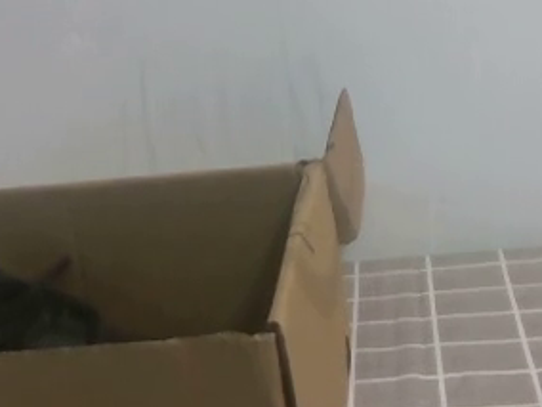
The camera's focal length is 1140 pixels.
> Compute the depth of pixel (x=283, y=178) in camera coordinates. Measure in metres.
The depth is 0.577 metres.
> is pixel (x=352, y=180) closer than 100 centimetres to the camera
Yes.
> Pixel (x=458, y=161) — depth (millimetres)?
About 771 millimetres.
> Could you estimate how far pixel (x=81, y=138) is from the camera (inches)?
31.3 inches.
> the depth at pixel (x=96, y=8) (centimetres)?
76.3 centimetres from the camera.
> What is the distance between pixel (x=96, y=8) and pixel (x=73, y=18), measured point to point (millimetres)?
The distance is about 17 millimetres.
